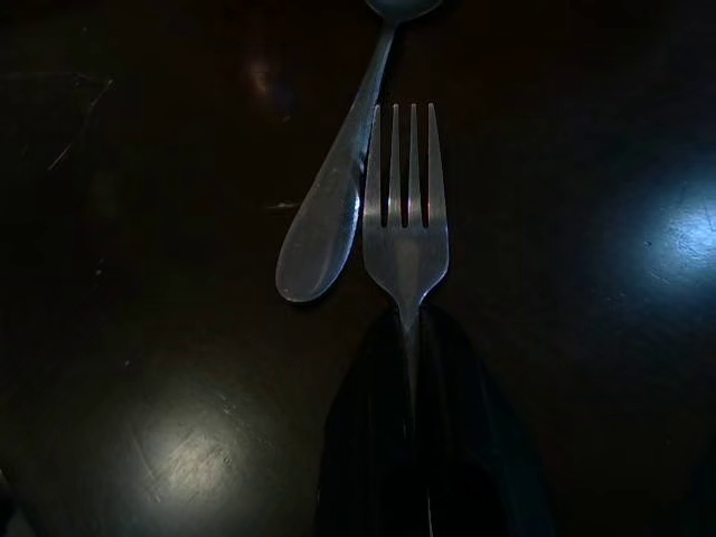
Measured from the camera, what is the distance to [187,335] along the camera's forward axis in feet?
0.390

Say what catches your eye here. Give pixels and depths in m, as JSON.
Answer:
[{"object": "table", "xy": [135, 337], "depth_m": 0.112}, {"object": "spoon", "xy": [337, 201], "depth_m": 0.122}, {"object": "fork", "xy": [406, 255], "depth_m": 0.114}]

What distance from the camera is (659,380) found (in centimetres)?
10.0

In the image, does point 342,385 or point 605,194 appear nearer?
point 342,385

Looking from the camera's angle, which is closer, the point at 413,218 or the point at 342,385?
the point at 342,385

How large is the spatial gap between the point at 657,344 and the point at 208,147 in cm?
13.4

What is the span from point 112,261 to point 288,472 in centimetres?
7.3

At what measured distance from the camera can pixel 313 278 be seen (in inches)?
4.59

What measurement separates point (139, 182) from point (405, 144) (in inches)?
3.05

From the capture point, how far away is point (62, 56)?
0.157 m

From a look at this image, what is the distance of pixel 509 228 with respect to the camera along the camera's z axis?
0.119 meters

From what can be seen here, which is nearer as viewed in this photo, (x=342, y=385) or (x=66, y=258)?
(x=342, y=385)

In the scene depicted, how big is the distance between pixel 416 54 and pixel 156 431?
0.427 ft

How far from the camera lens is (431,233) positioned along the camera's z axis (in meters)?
0.114

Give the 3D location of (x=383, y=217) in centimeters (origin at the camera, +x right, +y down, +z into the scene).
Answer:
(0.6, -1.2, 11.9)

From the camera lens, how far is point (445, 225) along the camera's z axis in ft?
0.376

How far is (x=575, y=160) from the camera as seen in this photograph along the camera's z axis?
0.119 metres

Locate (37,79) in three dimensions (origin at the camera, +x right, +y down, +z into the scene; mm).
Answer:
(-110, -63, 154)
